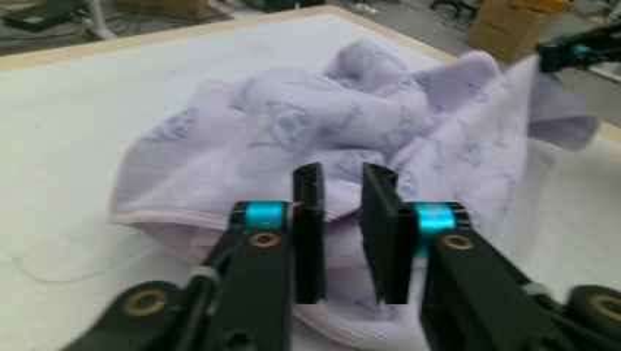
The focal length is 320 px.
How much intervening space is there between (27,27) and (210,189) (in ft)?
7.092

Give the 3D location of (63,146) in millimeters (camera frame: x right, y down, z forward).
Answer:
(-167, -19, 213)

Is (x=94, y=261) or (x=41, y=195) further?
(x=41, y=195)

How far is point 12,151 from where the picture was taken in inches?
8.01

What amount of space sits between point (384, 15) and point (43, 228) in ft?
9.976

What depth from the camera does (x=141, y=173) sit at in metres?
0.132

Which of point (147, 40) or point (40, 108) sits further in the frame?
point (147, 40)

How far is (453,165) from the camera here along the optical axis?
0.176 meters

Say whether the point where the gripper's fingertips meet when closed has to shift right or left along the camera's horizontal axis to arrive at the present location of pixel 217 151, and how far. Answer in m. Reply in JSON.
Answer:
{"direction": "left", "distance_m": 0.050}

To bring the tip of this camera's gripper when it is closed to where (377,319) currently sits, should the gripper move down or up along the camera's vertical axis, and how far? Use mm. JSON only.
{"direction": "down", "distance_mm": 47}

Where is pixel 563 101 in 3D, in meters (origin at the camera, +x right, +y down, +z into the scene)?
(0.212, -0.062, 0.265)

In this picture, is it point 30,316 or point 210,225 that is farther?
point 30,316

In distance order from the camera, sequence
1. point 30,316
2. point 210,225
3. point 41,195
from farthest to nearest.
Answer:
1. point 41,195
2. point 30,316
3. point 210,225

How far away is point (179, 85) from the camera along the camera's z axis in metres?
0.291

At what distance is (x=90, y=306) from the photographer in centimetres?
14.5

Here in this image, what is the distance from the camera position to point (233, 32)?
396 mm

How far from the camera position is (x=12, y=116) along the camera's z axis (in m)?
0.227

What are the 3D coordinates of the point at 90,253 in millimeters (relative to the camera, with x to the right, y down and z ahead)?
(-114, 40, 163)

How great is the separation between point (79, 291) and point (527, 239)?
0.886ft

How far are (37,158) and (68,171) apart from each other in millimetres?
25

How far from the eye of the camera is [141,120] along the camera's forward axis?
0.246 meters

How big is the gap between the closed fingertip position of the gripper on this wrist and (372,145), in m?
0.063

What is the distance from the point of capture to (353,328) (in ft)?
0.392

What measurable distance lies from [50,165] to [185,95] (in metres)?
0.116

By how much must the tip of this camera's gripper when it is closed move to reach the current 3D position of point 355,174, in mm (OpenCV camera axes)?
(11, -8, 34)

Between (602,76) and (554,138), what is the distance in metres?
3.106

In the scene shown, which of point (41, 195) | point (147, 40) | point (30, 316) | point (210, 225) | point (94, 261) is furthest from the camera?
point (147, 40)
